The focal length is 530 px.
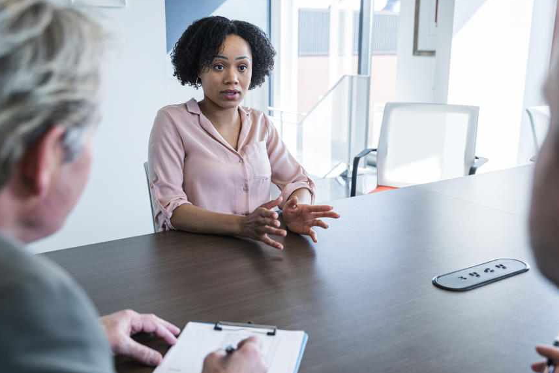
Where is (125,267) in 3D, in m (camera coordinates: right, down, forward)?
(-0.41, 0.22, 1.42)

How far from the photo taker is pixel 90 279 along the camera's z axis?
1.34 metres

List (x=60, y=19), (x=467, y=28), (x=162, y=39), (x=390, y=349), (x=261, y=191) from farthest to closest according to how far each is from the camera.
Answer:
(x=467, y=28) → (x=162, y=39) → (x=261, y=191) → (x=390, y=349) → (x=60, y=19)

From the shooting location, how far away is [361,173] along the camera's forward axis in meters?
5.37

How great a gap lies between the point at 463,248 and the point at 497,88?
316cm

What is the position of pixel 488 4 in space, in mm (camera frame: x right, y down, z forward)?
(1667, -1449, 4234)

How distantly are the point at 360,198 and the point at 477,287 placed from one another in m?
0.78

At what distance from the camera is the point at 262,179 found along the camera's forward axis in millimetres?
2070

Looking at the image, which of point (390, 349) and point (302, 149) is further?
point (302, 149)

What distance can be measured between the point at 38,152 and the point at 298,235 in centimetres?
120

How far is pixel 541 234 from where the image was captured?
57cm

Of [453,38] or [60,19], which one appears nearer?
[60,19]

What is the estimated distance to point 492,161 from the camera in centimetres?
453

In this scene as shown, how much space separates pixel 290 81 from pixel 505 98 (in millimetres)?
2714

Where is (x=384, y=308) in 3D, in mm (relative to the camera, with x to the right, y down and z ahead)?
(244, 282, 1237)

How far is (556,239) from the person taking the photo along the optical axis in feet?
1.80

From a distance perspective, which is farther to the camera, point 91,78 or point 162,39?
point 162,39

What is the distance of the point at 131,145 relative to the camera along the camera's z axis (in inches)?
128

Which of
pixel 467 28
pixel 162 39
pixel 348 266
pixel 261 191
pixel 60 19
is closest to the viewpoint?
pixel 60 19

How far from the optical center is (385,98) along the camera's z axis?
553 centimetres

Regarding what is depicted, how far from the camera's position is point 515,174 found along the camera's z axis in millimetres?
2538

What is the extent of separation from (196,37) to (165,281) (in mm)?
1095

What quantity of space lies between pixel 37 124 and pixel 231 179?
1.46 m
